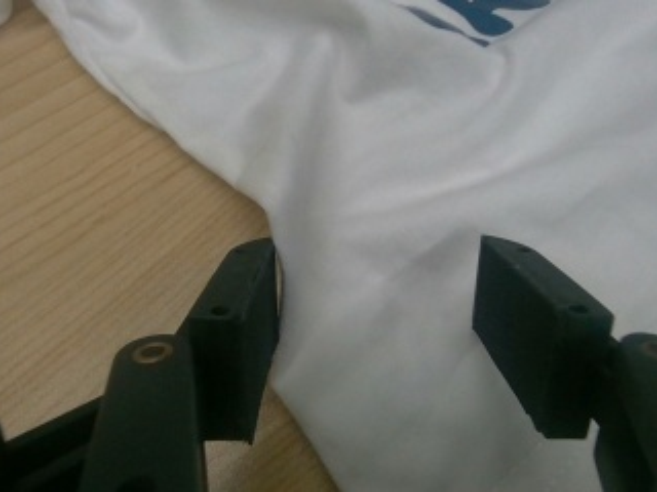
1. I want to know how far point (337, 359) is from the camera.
9.2 centimeters
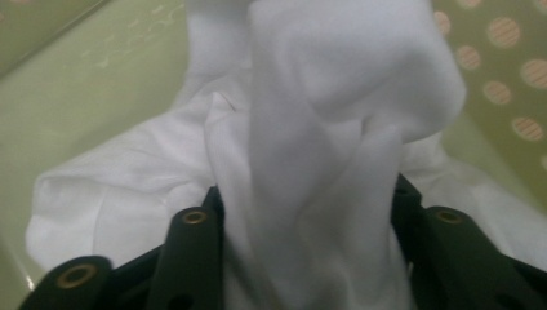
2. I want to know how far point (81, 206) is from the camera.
9.3 centimeters
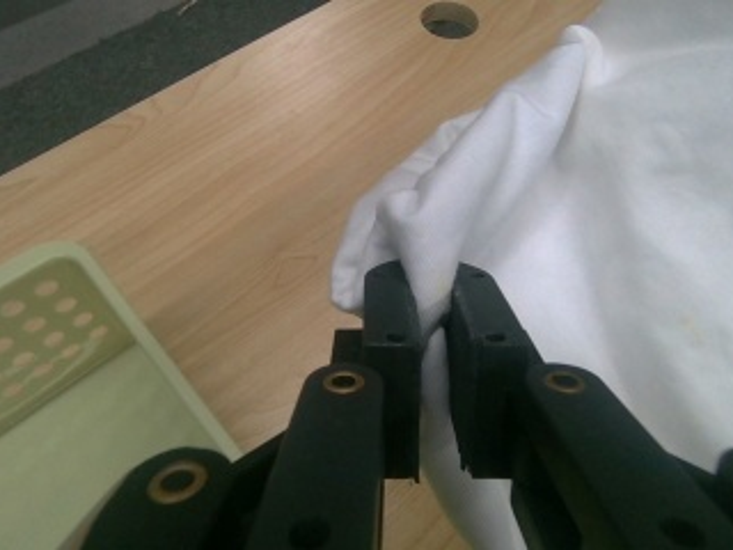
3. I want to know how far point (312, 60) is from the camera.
38.9 centimeters
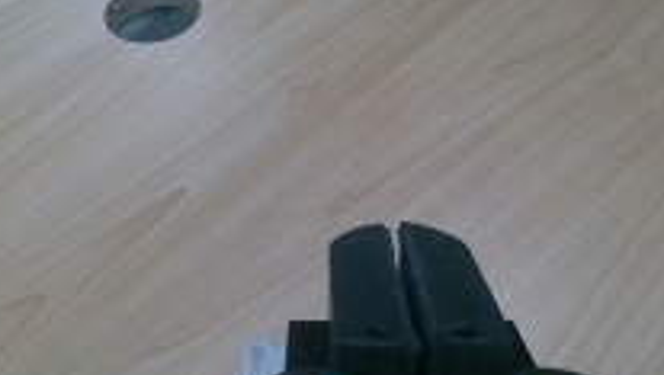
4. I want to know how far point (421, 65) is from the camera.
34.4 centimeters
